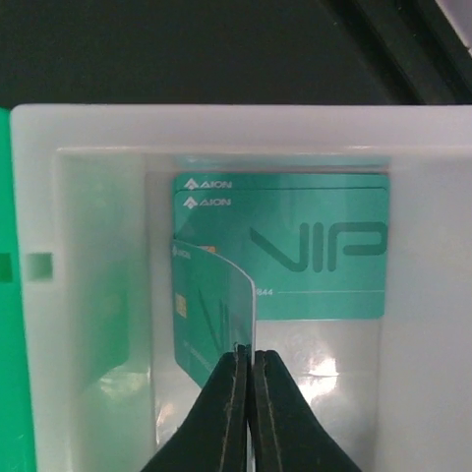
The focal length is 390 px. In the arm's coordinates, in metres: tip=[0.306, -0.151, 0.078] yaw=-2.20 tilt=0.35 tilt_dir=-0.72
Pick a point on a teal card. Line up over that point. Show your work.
Teal card: pixel (205, 326)
Spot straight below the gripper: (250, 371)
Gap right in the picture ≈ -0.014 m
Gap up in the picture ≈ -0.001 m
Picture right, in the arm's axes = (cos(yaw), sin(yaw)) = (cos(-2.20), sin(-2.20)) = (-0.589, -0.808)
Picture up, in the arm's axes = (-sin(yaw), cos(yaw)) = (0.808, -0.589)
Move = gap right * picture right + gap up * picture up = -0.014 * (-0.589, -0.808) + (-0.001) * (0.808, -0.589) = (0.007, 0.012) m
New position = tip + move = (0.306, -0.151) + (0.007, 0.012) = (0.313, -0.139) m
Distance to move = sqrt(0.007^2 + 0.012^2) = 0.014 m
Lined up already (within 0.02 m)? 0.014 < 0.02, so yes
